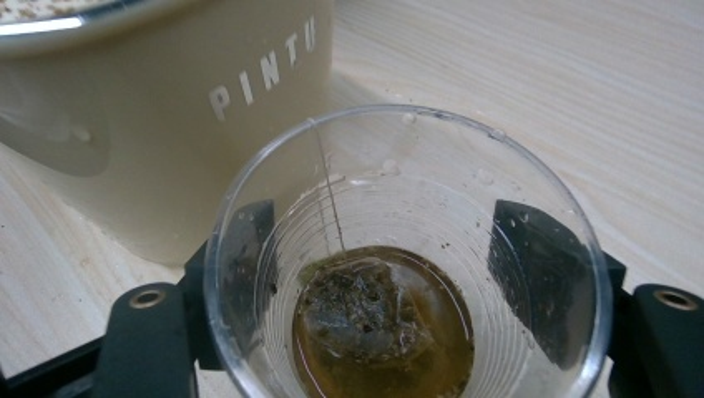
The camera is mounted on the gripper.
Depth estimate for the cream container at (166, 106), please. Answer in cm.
The cream container at (166, 106) sits about 10.1cm away.

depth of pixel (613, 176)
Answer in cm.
The camera is 21.2cm from pixel (613, 176).

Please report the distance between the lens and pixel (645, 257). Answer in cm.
It's roughly 18.3cm from the lens.

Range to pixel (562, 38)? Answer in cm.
29.1cm, roughly.

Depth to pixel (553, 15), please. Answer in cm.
I'd estimate 31.0cm.

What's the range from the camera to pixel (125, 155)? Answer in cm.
It's about 10.8cm away.

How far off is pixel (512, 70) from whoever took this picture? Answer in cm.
Depth: 26.6cm.

